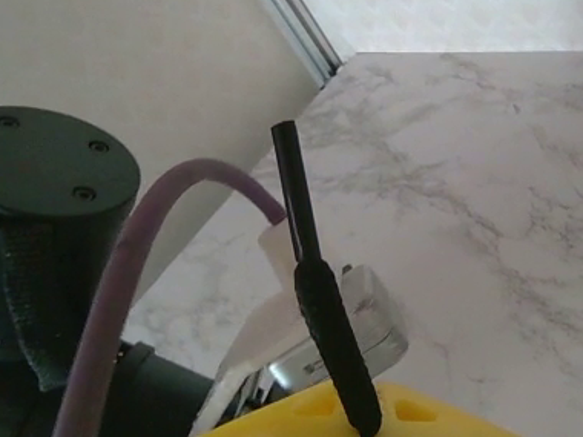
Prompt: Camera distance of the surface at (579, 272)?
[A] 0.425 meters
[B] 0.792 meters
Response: A

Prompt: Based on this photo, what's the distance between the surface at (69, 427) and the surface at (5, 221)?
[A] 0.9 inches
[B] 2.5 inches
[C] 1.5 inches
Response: B

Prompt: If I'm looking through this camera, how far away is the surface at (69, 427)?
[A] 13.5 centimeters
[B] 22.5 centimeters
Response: A

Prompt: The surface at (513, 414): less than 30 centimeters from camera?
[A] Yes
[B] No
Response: B

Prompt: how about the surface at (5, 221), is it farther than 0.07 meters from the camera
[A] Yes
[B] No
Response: A

